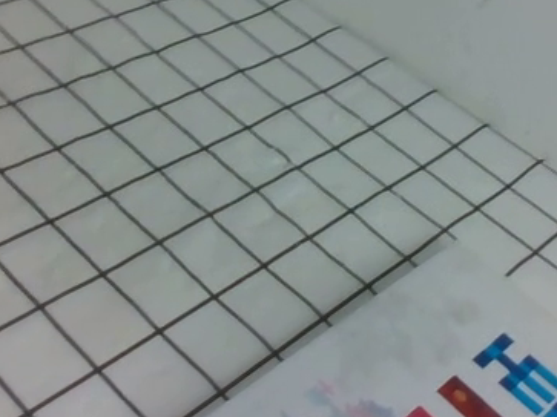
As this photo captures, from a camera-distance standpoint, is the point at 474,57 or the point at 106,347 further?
the point at 474,57

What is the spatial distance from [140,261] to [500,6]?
11.92 inches

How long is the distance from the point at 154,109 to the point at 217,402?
0.698ft

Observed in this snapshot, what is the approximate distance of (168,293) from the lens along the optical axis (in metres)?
0.490

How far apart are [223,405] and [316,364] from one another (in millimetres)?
56

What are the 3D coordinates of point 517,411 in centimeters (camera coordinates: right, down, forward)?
(12.3, 10.4, 48.0)

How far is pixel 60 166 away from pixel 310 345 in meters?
0.179

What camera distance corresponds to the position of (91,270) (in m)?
0.489

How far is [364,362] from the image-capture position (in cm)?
48.0

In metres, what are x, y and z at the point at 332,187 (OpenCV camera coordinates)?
(0.033, -0.013, 0.577)

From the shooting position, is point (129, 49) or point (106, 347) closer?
point (106, 347)

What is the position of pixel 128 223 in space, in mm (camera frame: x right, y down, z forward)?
(-84, 8, 517)

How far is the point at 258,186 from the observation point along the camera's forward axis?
1.844ft

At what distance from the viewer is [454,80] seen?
0.672 metres

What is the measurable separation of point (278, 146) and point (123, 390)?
0.207 m

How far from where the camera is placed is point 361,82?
0.660 metres

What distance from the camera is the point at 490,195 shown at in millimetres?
611

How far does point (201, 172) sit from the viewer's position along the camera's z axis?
1.832 feet

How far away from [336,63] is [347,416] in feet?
0.973

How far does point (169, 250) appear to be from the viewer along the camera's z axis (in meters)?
0.511
